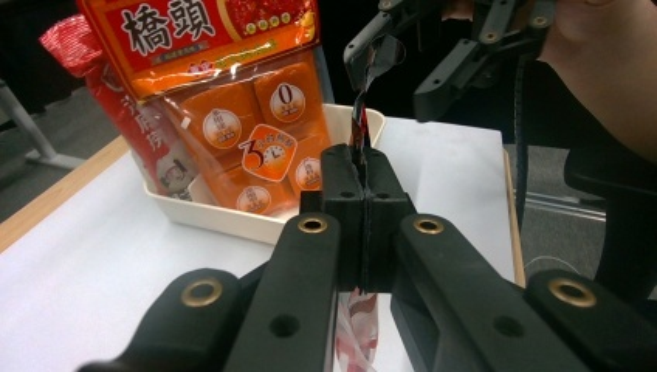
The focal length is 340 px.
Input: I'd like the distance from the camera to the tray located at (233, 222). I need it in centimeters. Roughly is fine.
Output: About 33 centimeters.
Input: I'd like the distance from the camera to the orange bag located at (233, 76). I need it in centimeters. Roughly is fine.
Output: About 30 centimeters.
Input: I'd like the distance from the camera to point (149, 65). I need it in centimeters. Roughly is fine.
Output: About 27 centimeters.
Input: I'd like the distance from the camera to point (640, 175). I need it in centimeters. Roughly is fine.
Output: About 35 centimeters.
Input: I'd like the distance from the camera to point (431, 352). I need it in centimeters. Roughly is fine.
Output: About 7 centimeters.
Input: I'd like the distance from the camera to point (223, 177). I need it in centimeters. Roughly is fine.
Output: About 32 centimeters.
